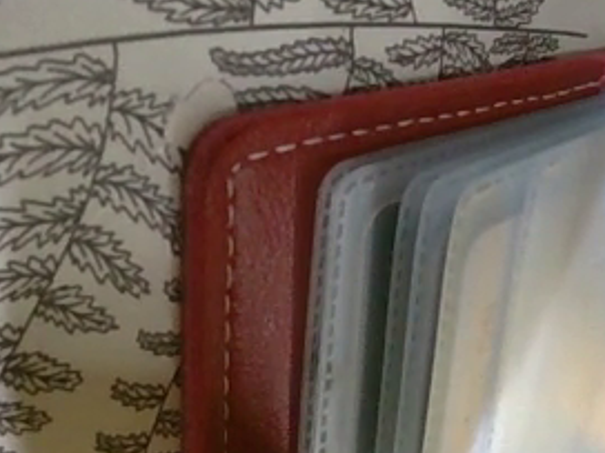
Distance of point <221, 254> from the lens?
7.6 centimetres.
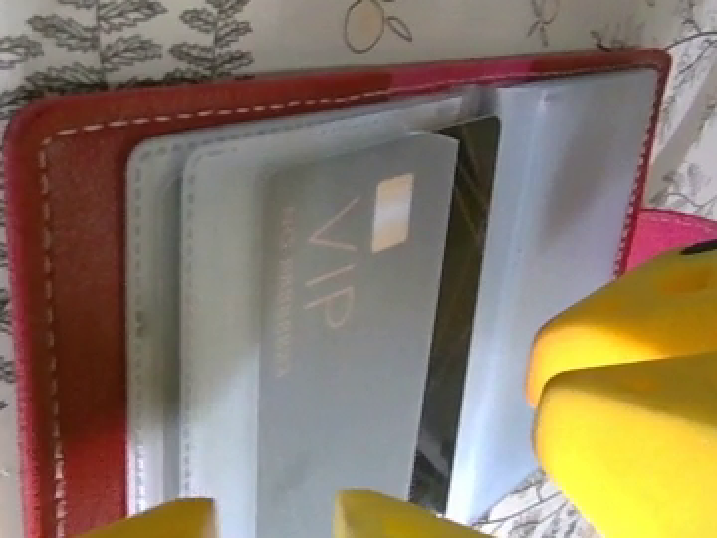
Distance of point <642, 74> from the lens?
16.9 centimetres.
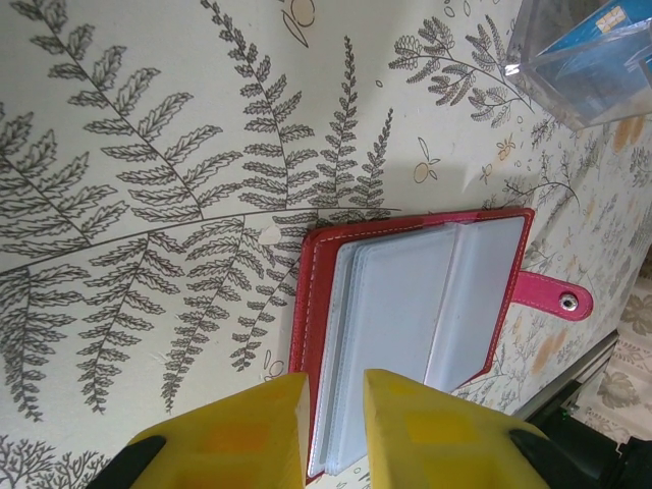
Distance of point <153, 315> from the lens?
9.6 centimetres.
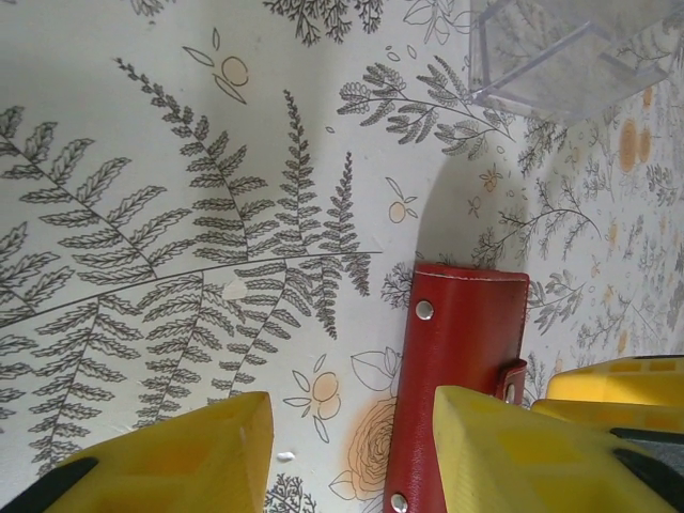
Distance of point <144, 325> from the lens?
10.1 centimetres.
